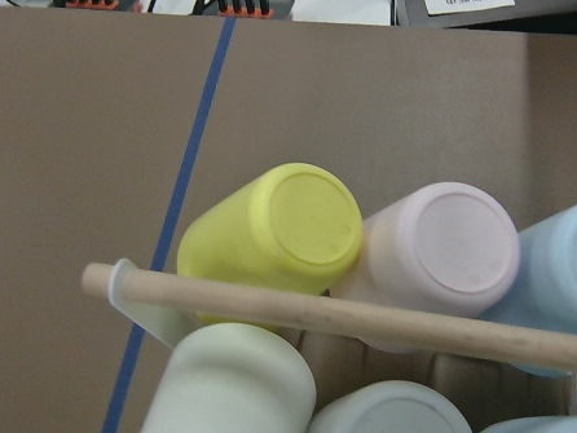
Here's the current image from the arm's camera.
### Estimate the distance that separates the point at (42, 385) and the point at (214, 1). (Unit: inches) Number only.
17.5

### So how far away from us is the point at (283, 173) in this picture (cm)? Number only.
26.4

